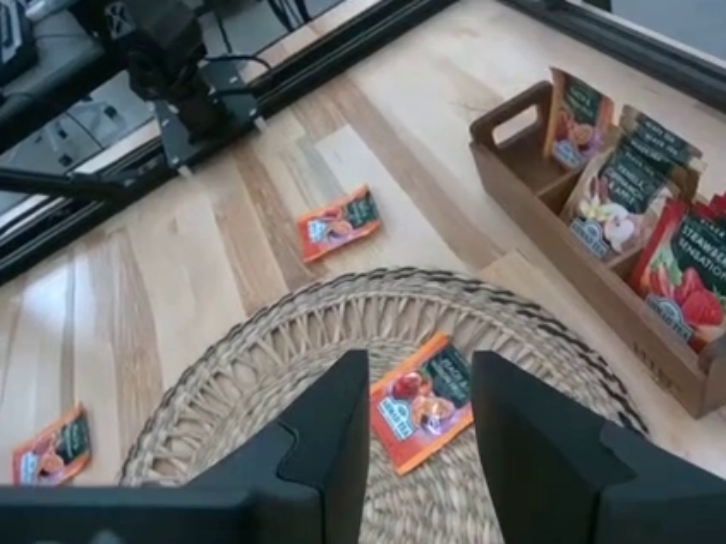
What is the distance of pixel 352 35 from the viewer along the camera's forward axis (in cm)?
70.0

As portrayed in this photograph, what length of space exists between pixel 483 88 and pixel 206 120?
1.058 feet

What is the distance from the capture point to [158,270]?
0.580m

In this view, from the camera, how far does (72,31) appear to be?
1011mm

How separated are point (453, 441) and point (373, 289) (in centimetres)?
14.6

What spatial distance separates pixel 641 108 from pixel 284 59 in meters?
0.468

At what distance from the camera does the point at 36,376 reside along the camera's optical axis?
1.813 feet

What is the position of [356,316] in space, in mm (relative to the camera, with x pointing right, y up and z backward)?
(-5, -35, -435)

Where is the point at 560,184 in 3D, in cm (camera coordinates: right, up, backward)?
(13.4, 5.9, -37.7)

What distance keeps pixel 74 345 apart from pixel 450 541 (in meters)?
0.428

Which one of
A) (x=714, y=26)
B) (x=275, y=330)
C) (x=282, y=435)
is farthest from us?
(x=714, y=26)

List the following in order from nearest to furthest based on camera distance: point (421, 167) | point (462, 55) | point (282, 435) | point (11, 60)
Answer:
1. point (282, 435)
2. point (421, 167)
3. point (462, 55)
4. point (11, 60)

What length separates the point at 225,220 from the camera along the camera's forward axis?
586 millimetres

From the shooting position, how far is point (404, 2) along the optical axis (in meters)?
0.700

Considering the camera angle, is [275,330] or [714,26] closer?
[275,330]

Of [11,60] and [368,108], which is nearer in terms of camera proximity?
[368,108]

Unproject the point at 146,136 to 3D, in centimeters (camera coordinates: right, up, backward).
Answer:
(-29.8, 18.7, -77.1)

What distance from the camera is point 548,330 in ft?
1.190

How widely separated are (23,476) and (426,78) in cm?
54.2

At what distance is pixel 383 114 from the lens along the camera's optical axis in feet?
1.952

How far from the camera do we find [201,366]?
0.467 m

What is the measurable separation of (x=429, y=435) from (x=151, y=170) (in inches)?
19.59

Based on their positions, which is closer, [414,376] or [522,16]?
[414,376]
